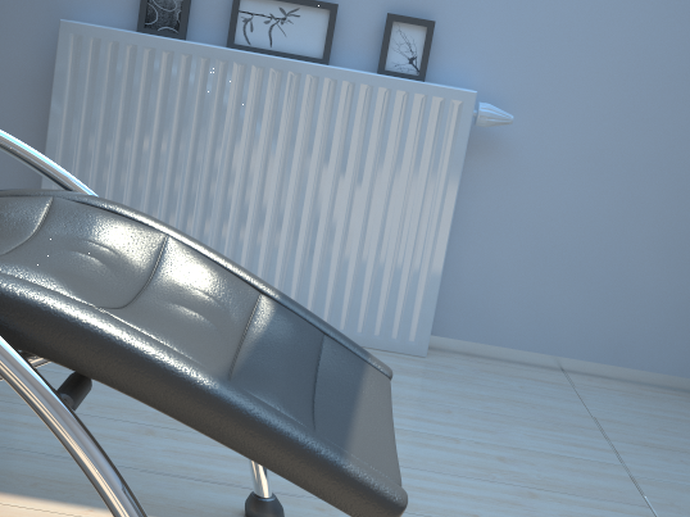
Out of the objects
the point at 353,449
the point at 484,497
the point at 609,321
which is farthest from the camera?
the point at 609,321

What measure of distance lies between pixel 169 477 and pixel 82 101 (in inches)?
56.8

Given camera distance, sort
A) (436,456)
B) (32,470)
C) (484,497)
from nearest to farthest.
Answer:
(32,470) → (484,497) → (436,456)

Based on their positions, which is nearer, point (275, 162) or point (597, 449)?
point (597, 449)

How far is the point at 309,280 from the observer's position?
3.36 meters

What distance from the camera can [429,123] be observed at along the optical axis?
3.27 metres

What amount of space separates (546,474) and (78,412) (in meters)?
1.06

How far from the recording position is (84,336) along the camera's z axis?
4.22ft

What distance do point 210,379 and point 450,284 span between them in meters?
2.21

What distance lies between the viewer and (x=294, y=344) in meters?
1.76

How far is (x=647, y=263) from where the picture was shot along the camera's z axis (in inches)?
137

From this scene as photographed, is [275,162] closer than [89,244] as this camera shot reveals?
No

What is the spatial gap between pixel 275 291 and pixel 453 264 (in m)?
1.62

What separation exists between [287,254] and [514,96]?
2.68ft

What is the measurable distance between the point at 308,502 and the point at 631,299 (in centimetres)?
165

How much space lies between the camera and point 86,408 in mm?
2493

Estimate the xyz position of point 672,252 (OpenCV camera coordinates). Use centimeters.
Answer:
(100, -2, 346)

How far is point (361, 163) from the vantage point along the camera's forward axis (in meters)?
3.30

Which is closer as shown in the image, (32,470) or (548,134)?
(32,470)

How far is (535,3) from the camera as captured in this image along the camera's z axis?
3331mm

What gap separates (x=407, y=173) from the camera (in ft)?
10.8

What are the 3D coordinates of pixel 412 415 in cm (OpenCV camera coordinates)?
(17, 39, 284)

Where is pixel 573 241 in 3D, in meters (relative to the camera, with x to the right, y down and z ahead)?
(0.70, -0.05, 3.46)
